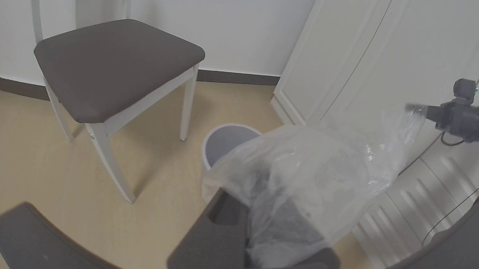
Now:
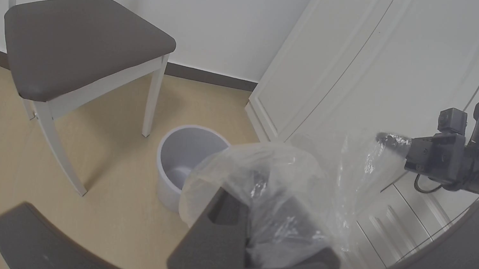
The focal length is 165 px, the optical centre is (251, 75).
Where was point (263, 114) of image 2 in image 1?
[290, 106]
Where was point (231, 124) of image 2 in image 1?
[261, 119]
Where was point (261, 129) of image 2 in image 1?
[290, 120]
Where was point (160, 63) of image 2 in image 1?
[192, 72]
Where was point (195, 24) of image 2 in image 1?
[214, 29]
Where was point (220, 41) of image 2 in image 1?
[239, 42]
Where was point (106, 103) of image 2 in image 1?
[142, 114]
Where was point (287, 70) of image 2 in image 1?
[308, 60]
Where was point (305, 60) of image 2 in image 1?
[324, 49]
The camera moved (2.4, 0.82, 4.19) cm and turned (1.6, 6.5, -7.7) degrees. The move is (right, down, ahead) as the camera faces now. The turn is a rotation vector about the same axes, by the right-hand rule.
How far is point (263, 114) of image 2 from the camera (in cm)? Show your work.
Match in image 1: (290, 106)
Lens distortion: small
Corrected for the turn = (290, 106) rotated by (-1.6, -6.5, 7.7) degrees = (266, 114)
Parallax in x = 266 - 263 = 3 px, too small to triangulate
Estimated depth ≈ 91.7 cm
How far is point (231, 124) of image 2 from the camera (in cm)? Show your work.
Match in image 1: (261, 119)
Lens distortion: small
Corrected for the turn = (261, 119) rotated by (-1.6, -6.5, 7.7) degrees = (236, 124)
Parallax in x = 236 - 231 = 5 px, too small to triangulate
Estimated depth ≈ 92.5 cm
